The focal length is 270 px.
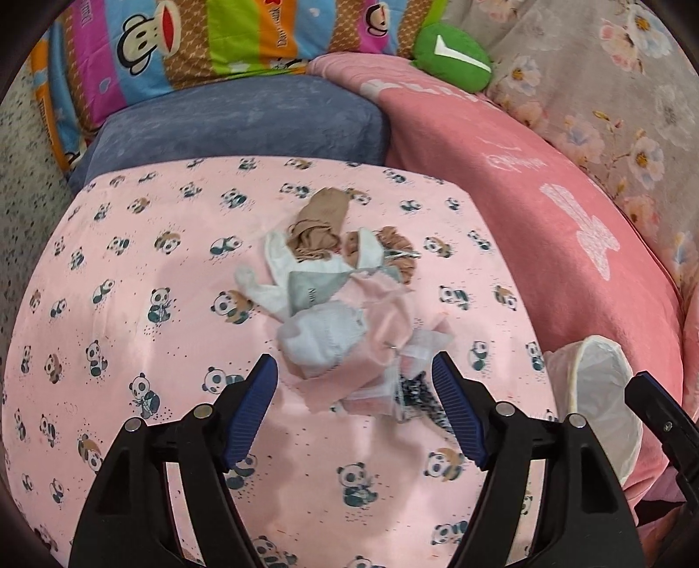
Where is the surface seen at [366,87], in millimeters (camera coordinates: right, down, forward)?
(28, -520, 564)

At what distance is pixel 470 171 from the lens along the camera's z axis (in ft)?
1.416

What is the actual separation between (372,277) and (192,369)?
6.42 inches

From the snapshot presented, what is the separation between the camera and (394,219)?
1.011 ft

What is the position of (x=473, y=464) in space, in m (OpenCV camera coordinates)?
(0.098, 0.148, 0.172)

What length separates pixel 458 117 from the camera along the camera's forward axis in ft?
1.674

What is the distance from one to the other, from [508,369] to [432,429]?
10.6 cm

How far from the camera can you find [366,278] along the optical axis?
0.217 meters

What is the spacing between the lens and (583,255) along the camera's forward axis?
1.042ft

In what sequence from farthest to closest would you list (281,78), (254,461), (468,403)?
(281,78) > (254,461) > (468,403)

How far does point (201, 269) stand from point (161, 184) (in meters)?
0.182

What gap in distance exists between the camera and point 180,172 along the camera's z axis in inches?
11.55

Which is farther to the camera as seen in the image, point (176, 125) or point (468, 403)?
point (176, 125)

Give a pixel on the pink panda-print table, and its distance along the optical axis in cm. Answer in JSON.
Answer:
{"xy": [131, 306], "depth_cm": 18.4}

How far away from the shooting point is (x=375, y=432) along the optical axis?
178 millimetres

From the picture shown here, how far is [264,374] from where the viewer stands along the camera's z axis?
0.101 m

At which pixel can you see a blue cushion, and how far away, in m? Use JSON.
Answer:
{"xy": [245, 118], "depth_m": 0.426}

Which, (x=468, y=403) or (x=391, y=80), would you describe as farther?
(x=391, y=80)

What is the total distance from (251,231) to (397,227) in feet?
0.527
